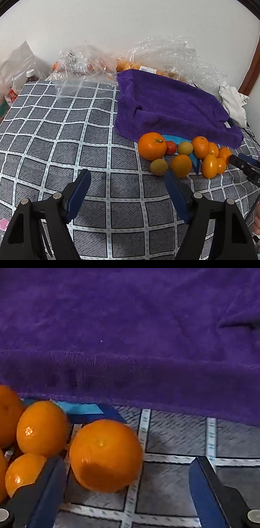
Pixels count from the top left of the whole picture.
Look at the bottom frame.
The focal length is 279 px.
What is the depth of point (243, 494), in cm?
13.6
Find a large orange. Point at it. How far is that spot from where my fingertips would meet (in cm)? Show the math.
Where the fingertips would meet: at (128, 468), depth ≈ 12.9 cm
Large orange: at (105, 454), depth ≈ 13.7 cm
Ahead = object depth - fingertip depth = 13.7 - 12.9 = 0.8 cm
Right of the fingertips ≈ -1.1 cm
Down from the fingertips ≈ -0.5 cm
Straight-line distance = sqrt(ahead^2 + right^2 + down^2) = sqrt(0.8^2 + (-1.1)^2 + (-0.5)^2) = 1.4 cm
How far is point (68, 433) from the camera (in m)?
0.164
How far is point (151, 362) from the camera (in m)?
0.162
